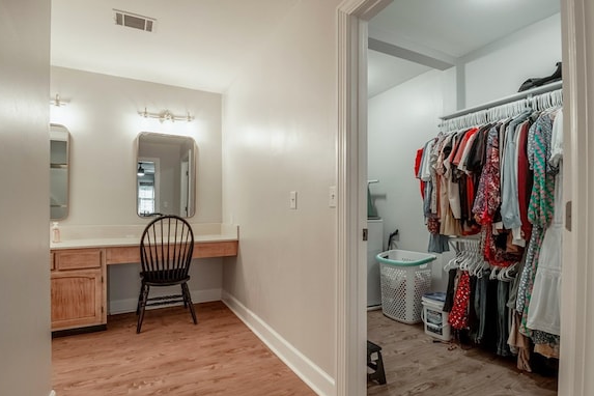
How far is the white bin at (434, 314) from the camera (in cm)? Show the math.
Edge pixels: (436, 292), (443, 342)
True size ≈ 39.6 cm
Size in the image = √((443 − 436)² + (342 − 292)²) = 50 px
Focal length ≈ 310 px
Depth = focal length × true size / size in the image = 310 × 39.6 / 50 = 245.5 cm
